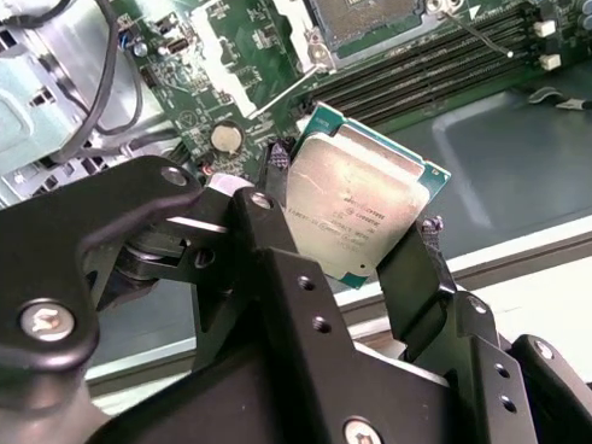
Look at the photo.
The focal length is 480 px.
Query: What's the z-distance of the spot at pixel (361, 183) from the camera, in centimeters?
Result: 14.4 centimeters
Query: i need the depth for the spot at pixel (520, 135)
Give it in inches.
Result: 10.3 inches
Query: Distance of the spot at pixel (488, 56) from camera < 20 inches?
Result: Yep
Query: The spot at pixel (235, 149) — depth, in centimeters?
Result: 32.3 centimeters
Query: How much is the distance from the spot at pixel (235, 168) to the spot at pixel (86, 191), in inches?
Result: 9.8 inches
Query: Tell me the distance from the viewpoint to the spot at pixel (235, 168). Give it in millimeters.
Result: 337 millimeters
